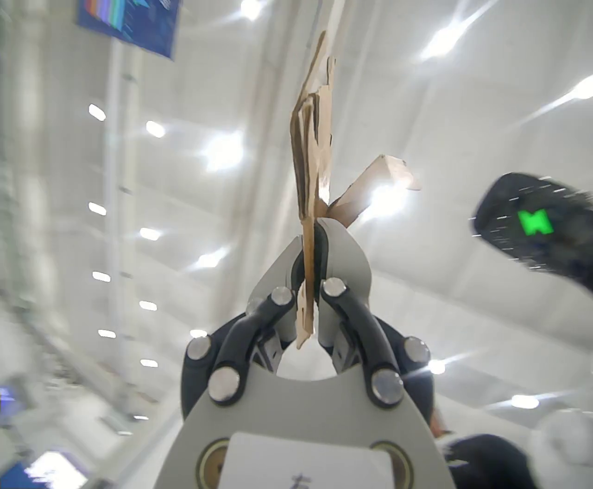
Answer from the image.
How long would a straight line from the surface at (x=85, y=434) to the surface at (x=104, y=335) be in centimetres? Return JSON. Answer: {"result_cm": 205}
How far back from the lens is the surface at (x=246, y=143) in centimetres? Return JSON. Answer: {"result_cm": 329}
Check which of the surface at (x=85, y=434) and the surface at (x=400, y=93) is farther from the camera. Return JSON. Answer: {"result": "surface at (x=85, y=434)"}
Find the distance between the surface at (x=246, y=143) and the surface at (x=400, y=93). I need it in centimetres. Return JSON. Answer: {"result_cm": 216}
How far back from the lens is the surface at (x=429, y=202) in centimetres? Return JSON. Answer: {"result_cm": 276}
